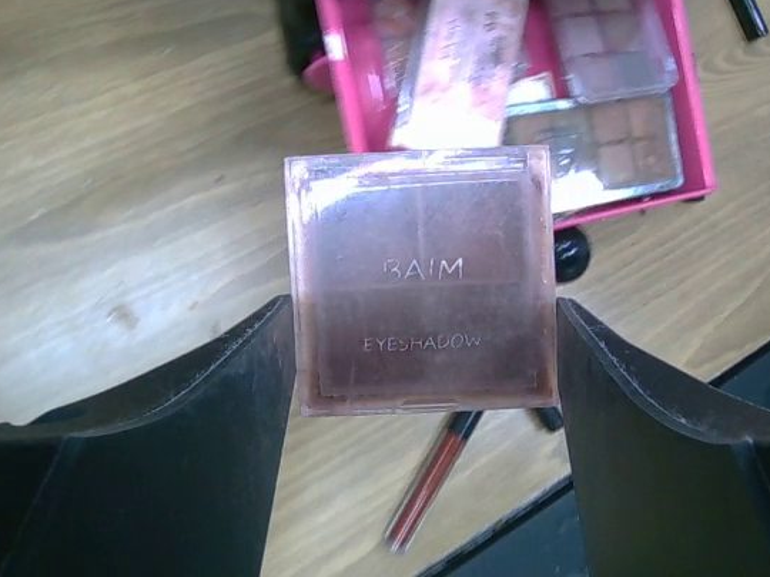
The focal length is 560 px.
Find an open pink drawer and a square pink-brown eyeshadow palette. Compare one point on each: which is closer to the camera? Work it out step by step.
Open pink drawer: at (692, 77), depth ≈ 27.2 cm
Square pink-brown eyeshadow palette: at (418, 278), depth ≈ 14.0 cm
Comparison: 14.0 < 27.2
Answer: square pink-brown eyeshadow palette
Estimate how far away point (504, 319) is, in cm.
14.0
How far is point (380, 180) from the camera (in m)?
0.140
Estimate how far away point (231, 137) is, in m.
0.304
